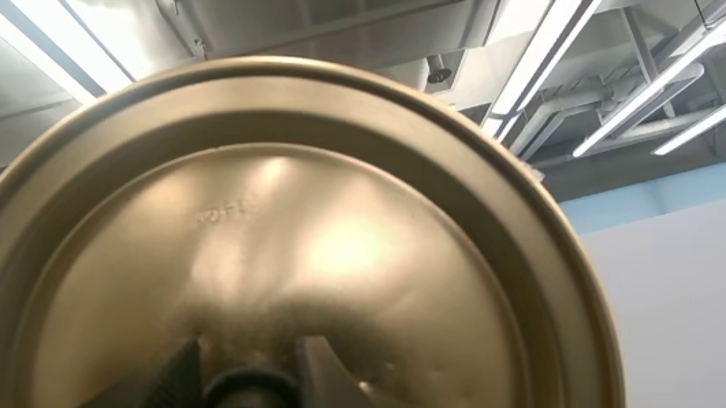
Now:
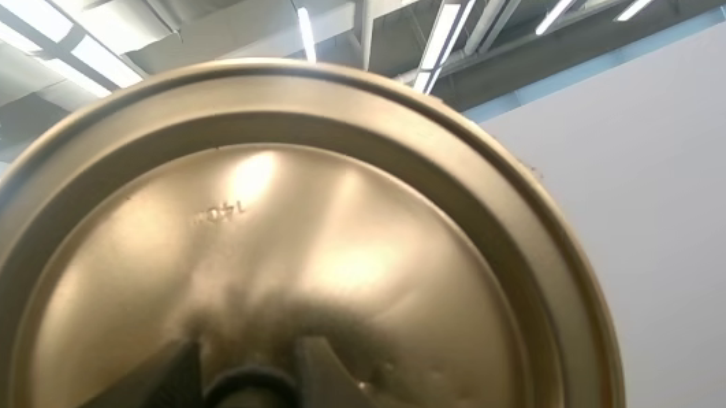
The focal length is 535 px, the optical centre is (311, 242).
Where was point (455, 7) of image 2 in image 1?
[498, 122]
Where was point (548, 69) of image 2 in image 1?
[583, 190]
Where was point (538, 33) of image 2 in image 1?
[575, 155]
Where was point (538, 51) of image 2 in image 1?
[573, 171]
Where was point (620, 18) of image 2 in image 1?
[656, 152]
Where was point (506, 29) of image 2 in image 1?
[544, 147]
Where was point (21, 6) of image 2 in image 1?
[96, 69]
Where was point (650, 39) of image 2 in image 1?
[685, 175]
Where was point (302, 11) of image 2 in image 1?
hidden
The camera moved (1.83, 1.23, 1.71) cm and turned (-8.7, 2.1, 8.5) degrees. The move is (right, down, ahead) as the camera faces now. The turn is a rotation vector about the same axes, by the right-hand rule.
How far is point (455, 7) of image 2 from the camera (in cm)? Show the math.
Same point in image 1: (498, 122)
Lens distortion: small
Without the rotation = (498, 122) rotated by (8.7, -2.1, -8.5) degrees = (459, 9)
Shift in x = 459 - 455 = 4 px, too small to triangulate
Depth by eye ≈ 343.0 cm
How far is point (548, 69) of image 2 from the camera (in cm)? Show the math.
Same point in image 1: (583, 190)
Lens distortion: small
Without the rotation = (583, 190) rotated by (8.7, -2.1, -8.5) degrees = (550, 69)
Shift in x = 550 - 548 = 2 px, too small to triangulate
Depth by eye ≈ 549.5 cm
